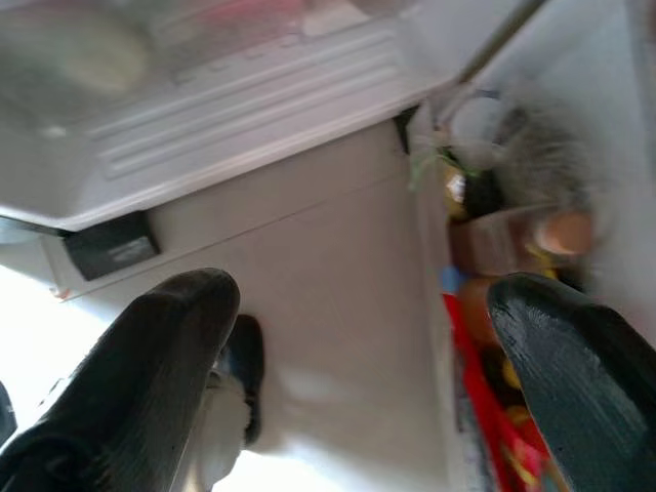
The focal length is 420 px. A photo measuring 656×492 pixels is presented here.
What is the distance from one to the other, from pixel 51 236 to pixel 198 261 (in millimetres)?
223

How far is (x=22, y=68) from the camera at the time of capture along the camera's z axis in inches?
17.09

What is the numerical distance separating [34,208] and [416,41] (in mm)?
540

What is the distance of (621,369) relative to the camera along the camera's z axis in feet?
0.205

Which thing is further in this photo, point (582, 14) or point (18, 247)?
point (18, 247)

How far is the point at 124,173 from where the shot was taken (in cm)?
54.2

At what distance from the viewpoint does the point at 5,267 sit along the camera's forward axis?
0.620 m

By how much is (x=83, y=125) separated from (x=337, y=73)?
346 millimetres

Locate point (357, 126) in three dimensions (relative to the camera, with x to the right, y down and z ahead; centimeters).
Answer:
(4.6, -17.8, 63.7)

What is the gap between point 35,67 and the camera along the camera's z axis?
440mm

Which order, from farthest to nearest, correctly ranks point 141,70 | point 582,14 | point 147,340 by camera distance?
point 141,70 > point 582,14 > point 147,340

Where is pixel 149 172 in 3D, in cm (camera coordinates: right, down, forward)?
(-23.8, -9.1, 54.6)

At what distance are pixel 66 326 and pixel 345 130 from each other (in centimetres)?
52.4

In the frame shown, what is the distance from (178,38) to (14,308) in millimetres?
475

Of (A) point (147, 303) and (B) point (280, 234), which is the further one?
(B) point (280, 234)

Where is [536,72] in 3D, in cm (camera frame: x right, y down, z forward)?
(22.6, -18.3, 44.1)

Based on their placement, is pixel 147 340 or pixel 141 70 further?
pixel 141 70

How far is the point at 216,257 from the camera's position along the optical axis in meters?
0.637

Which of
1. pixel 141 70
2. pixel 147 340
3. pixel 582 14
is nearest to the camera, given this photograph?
pixel 147 340

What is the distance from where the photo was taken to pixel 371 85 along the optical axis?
57.9cm

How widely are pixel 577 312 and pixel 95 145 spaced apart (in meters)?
0.597

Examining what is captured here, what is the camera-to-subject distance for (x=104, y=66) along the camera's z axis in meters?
0.478

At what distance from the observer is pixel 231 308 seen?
0.327 ft
